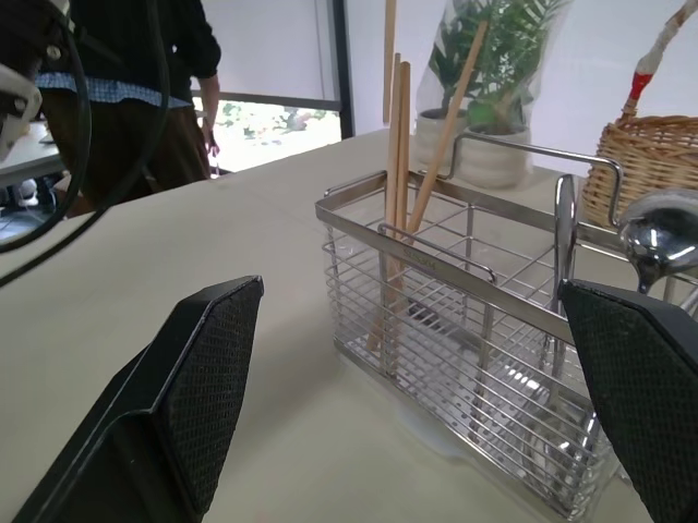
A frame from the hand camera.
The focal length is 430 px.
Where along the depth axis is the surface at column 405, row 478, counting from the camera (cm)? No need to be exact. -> The surface at column 405, row 478 sits about 26 cm away.
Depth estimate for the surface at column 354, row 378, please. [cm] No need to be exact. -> It's 33 cm away.
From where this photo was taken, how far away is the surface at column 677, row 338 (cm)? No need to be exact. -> Somewhere near 7 cm.
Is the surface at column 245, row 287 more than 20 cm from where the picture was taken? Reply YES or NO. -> NO
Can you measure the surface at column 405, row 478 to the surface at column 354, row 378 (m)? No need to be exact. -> Around 0.09 m.
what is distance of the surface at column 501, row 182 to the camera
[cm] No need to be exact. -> 64 cm.
